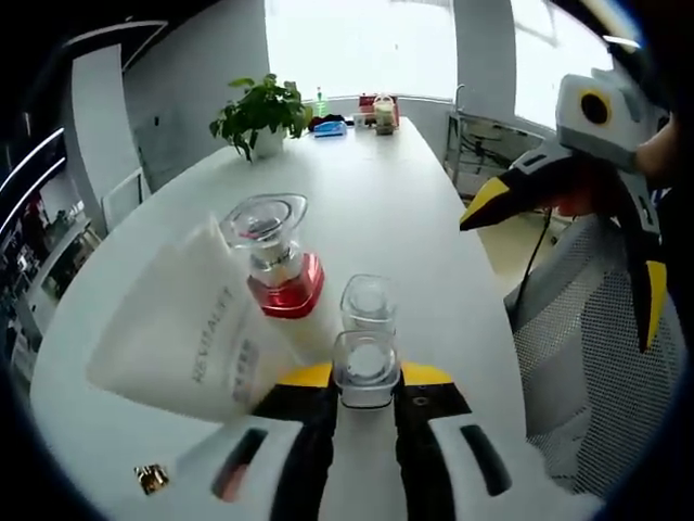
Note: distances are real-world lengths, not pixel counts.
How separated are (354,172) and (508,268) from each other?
1362mm

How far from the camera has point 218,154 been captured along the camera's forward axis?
3.383ft

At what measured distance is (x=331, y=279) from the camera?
0.290 m

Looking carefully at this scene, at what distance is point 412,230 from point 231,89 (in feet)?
8.626

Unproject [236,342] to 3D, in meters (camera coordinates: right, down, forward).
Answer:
(-0.037, 0.027, 0.065)

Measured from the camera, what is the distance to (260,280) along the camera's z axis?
0.097 metres

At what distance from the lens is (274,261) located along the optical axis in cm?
9.7

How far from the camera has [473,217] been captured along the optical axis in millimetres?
141

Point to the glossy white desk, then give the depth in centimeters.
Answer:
(401,206), 41.6 centimeters

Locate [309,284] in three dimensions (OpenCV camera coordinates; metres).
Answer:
(-0.021, 0.012, 0.112)

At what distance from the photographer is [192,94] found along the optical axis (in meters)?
1.650

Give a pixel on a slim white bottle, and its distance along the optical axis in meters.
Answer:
(367, 375), 0.084 meters

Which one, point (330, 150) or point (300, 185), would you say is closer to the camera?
point (300, 185)

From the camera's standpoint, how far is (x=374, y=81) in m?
1.676

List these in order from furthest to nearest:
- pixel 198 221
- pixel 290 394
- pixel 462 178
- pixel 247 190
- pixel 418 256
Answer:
pixel 462 178
pixel 247 190
pixel 198 221
pixel 418 256
pixel 290 394

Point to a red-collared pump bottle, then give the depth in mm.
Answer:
(277,266), 99 mm

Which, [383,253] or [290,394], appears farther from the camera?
[383,253]

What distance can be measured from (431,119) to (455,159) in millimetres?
455

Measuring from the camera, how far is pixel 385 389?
8.2 centimetres

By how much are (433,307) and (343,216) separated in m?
0.229
